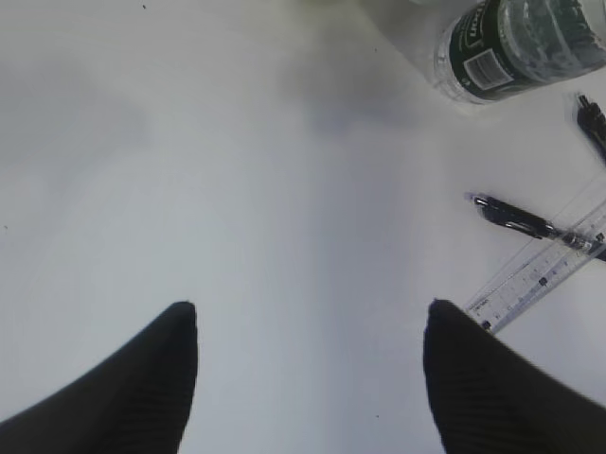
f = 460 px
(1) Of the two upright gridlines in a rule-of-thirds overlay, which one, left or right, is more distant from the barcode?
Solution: Left.
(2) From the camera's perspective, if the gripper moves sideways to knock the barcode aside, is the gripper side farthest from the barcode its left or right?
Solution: Left.
